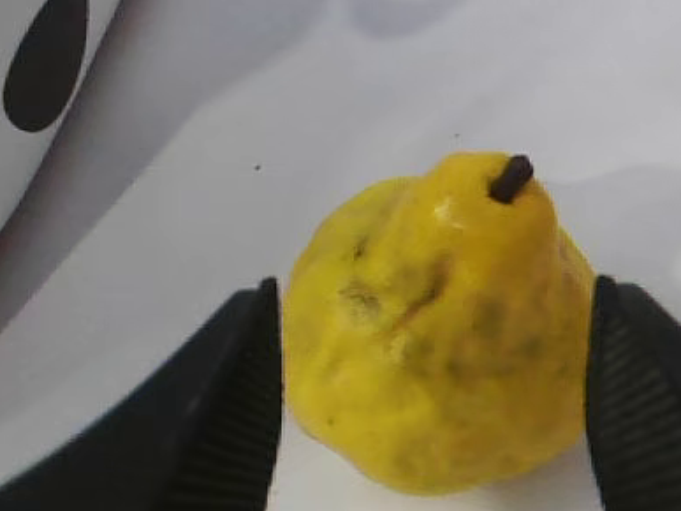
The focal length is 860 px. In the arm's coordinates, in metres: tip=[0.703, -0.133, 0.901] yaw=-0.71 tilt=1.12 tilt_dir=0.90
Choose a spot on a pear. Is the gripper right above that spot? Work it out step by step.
Pear: at (439, 323)
Going straight down, the gripper lands at: (448, 471)
Offset right in the picture ≈ 0.000 m
Offset up in the picture ≈ 0.017 m
Picture right, in the arm's axes = (cos(yaw), sin(yaw)) = (cos(-0.71), sin(-0.71)) = (0.758, -0.652)
Picture up, in the arm's axes = (-sin(yaw), cos(yaw)) = (0.652, 0.758)
Move = offset right × picture right + offset up × picture up = 0.000 × (0.758, -0.652) + 0.017 × (0.652, 0.758) = (0.011, 0.013) m
New position = tip + move = (0.703, -0.133) + (0.011, 0.013) = (0.714, -0.120) m
Distance to move = √(0.011² + 0.013²) = 0.017 m
Lined up (within 0.02 m)? 0.017 < 0.02, so yes
